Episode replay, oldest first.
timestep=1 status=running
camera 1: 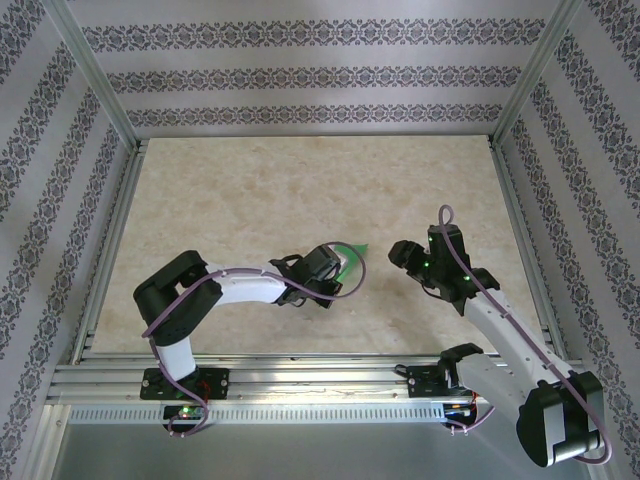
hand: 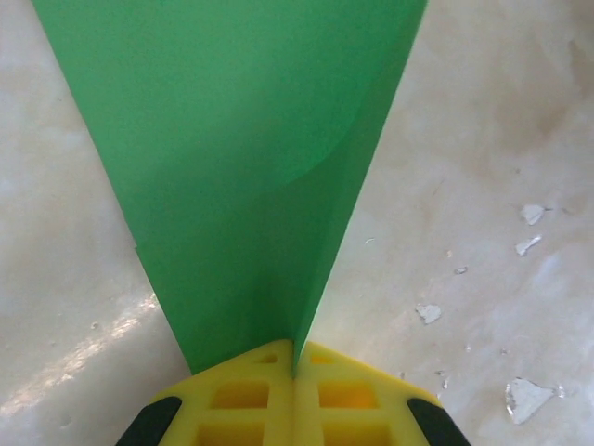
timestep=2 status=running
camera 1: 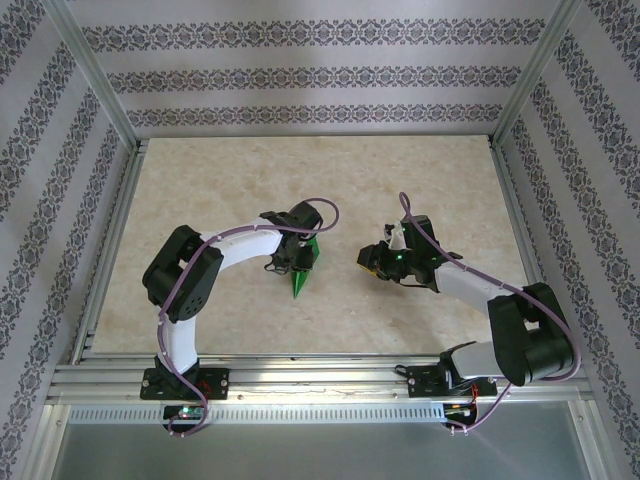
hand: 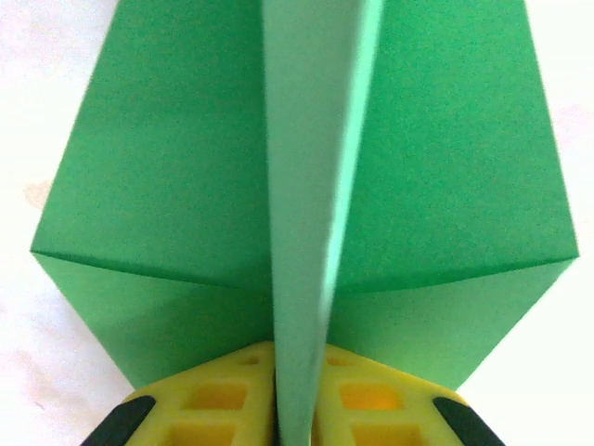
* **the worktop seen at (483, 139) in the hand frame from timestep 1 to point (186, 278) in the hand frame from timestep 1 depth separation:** 2.1 cm.
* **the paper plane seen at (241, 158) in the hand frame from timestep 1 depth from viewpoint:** 9.7 cm.
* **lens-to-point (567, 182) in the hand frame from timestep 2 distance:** 9.3 cm.
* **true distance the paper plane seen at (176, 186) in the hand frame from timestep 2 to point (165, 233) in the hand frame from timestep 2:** 0.9 cm.
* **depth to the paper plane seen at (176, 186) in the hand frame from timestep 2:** 6.5 cm.
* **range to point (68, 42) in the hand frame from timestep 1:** 8.9 cm.
